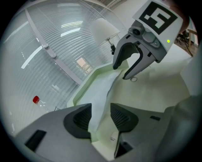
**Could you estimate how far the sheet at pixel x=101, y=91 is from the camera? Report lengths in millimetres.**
204mm

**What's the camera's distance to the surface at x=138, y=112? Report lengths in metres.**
0.047m

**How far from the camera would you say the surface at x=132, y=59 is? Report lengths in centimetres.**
24.9cm

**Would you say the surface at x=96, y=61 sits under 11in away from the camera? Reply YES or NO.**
NO

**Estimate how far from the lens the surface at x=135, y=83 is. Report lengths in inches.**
5.8in

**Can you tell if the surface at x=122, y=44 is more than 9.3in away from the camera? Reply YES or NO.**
NO

